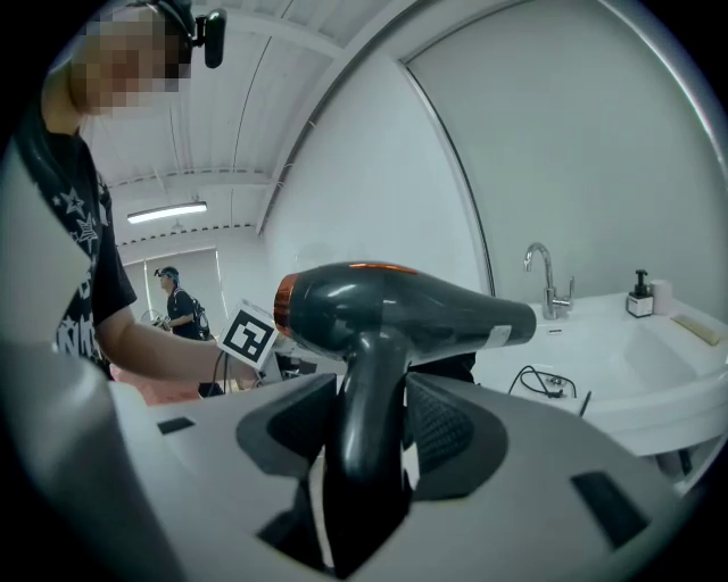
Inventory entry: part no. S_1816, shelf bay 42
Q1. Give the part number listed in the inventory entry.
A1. The part number is S_1816.

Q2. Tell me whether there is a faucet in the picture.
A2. Yes, there is a faucet at the sink.

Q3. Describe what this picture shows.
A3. A gripper holds a dark hair dryer with orange trim near a white sink, with a person at the left and another person in the background.

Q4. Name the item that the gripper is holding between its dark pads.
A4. a hair dryer

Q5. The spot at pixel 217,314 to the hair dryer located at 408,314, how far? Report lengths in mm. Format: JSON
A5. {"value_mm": 4266}

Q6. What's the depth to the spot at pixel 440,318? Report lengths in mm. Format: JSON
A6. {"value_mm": 105}

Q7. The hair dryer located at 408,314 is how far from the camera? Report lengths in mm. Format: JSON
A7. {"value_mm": 102}

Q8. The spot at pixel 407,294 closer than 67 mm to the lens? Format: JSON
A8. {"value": false}

